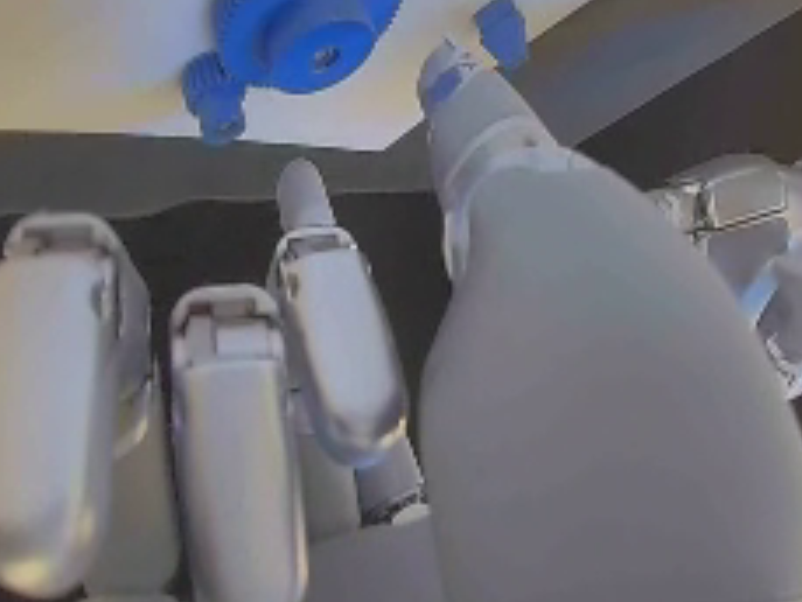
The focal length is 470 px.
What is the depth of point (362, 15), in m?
0.134
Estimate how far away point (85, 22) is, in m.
0.102
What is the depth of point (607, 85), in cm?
43.5
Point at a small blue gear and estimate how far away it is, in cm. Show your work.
Position in the image: (211, 92)
Edge pixels: (198, 57), (234, 136)
Size in the image = √((234 - 198)² + (136 - 57)²) = 87 px
Physical size ≈ 2.5 cm
Depth = focal length · physical size / size in the image = 470 · 2.5 / 87 = 13.5 cm
